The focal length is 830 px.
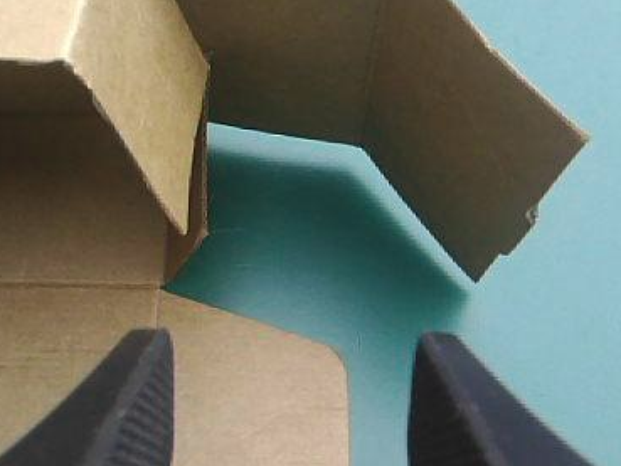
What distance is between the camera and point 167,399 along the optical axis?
116 millimetres

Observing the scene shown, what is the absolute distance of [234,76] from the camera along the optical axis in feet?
1.317

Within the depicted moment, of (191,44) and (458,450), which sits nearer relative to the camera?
(458,450)

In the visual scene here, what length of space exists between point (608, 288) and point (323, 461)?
0.567ft

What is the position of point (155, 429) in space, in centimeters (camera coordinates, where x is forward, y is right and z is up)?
(10.8, -2.0, -2.5)

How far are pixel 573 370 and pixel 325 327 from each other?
122mm

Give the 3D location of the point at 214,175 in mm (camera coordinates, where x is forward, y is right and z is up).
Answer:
(457, -53, 32)

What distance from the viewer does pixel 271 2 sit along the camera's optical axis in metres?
0.348

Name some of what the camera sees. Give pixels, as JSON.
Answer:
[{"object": "short side wall", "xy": [150, 91]}]

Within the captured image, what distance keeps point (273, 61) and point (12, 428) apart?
20.3cm

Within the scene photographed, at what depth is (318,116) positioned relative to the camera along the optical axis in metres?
0.426

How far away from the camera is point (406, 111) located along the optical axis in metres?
0.382

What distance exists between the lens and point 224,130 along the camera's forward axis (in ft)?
1.554

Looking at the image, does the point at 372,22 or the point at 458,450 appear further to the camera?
the point at 372,22

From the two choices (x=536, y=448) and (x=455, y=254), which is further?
(x=455, y=254)

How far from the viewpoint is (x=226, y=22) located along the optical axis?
0.363 meters

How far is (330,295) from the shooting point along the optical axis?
16.94 inches

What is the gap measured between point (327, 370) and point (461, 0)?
259mm
